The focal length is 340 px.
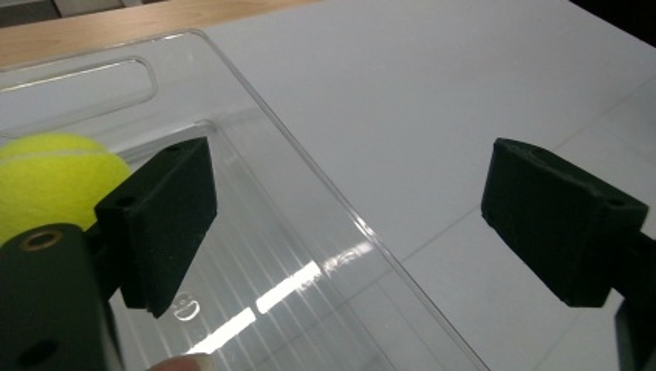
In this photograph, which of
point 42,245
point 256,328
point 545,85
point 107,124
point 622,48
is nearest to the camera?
point 42,245

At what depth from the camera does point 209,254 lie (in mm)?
200

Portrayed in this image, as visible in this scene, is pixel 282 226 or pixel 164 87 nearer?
pixel 282 226

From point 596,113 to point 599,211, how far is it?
38.3cm

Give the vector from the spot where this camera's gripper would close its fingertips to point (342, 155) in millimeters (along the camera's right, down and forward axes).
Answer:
(7, -19, 157)

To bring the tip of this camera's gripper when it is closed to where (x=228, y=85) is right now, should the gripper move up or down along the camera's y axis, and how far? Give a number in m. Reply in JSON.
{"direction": "up", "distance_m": 0.081}

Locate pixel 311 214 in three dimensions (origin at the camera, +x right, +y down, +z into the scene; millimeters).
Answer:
(-11, 19, 229)

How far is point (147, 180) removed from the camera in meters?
0.075

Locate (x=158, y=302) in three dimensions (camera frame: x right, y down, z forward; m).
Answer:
(-0.037, 0.025, 0.073)

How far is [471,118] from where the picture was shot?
1.043 feet

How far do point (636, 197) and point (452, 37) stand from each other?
25.0cm

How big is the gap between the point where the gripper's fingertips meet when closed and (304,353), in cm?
11.7

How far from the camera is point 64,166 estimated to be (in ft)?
0.489

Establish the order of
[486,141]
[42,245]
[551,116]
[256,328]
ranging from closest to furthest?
[42,245] < [256,328] < [486,141] < [551,116]

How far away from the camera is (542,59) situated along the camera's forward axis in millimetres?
407

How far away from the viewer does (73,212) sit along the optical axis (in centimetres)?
14.8

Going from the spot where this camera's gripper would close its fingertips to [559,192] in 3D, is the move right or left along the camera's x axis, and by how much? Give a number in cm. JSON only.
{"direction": "right", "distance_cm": 4.7}

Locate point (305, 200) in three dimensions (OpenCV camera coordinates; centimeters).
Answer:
(-1.6, 1.0, 23.4)

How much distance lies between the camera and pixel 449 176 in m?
0.270

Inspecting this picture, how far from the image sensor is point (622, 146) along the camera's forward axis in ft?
1.087

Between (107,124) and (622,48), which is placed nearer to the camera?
(107,124)

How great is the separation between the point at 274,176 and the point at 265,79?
0.369 ft

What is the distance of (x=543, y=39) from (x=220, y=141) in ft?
1.438

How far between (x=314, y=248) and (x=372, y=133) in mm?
119

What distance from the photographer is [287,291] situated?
194mm

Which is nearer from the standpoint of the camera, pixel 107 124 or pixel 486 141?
pixel 107 124

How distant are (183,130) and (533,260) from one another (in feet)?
0.797
